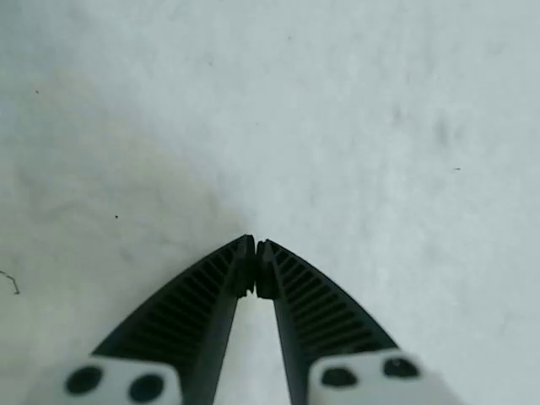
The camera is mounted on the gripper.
How far is the spot at pixel x=314, y=303 from where the picture was taken, in cm?
I'd say 9.9 centimeters.
How far is the spot at pixel x=269, y=17 from where the picture was taken, in cm?
I'd say 13.8 centimeters.
How far is the spot at pixel x=371, y=30 from where the picture was taken, in cm?
I'd say 14.4 centimeters.
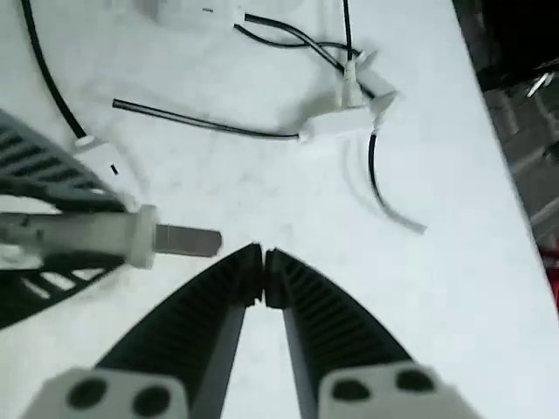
How far is the spot at pixel x=65, y=386 from where the picture was taken, in cm?
I'd say 7.2 centimeters.
How far is the spot at pixel x=65, y=361 from where the picture was taken, in cm?
I'd say 24.3 centimeters.
How far is the spot at pixel x=272, y=177 from where the picture was taken, in cm?
I'd say 30.4 centimeters.
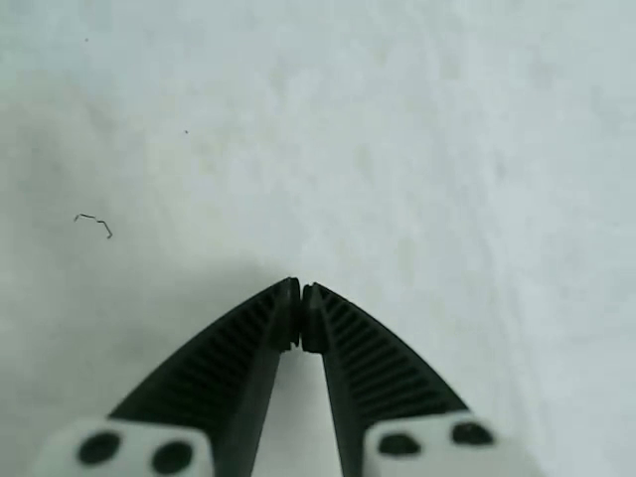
How far is the spot at pixel x=337, y=288 from where the picture was taken, in cm?
I'd say 13.7 centimeters.
How far is the spot at pixel x=292, y=62 from where the picture was taken, in cm?
I'd say 14.7 centimeters.
How far is the spot at pixel x=209, y=35 from where the picture was taken, in cm?
I'd say 14.9 centimeters.
